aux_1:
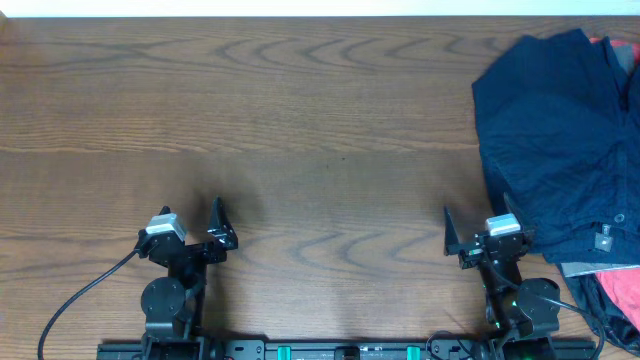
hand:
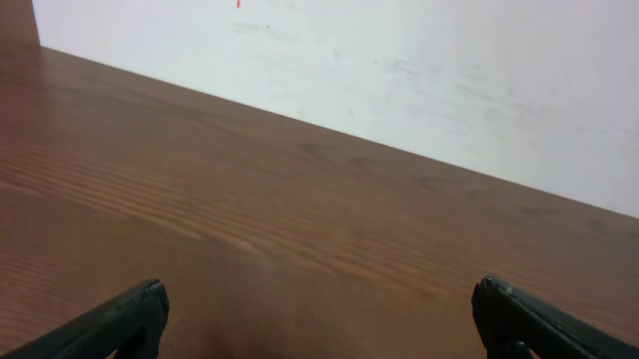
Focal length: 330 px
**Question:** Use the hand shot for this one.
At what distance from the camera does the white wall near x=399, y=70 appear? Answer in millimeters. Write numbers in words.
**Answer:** five hundred forty-three millimetres

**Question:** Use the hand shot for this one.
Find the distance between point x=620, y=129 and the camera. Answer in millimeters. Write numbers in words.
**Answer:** five hundred sixty-one millimetres

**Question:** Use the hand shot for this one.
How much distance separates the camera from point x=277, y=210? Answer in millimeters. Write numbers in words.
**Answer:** three hundred eighty millimetres

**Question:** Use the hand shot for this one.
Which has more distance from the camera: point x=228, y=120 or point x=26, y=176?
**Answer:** point x=228, y=120

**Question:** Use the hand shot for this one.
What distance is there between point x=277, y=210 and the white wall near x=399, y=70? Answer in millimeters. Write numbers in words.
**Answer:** three hundred thirty millimetres

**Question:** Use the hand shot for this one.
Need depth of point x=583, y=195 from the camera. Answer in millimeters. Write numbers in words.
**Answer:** six hundred thirty-four millimetres

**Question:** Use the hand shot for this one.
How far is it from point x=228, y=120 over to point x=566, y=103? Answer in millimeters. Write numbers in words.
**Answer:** five hundred seventy-three millimetres

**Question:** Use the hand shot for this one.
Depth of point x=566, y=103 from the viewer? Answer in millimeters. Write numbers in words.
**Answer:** five hundred forty-six millimetres

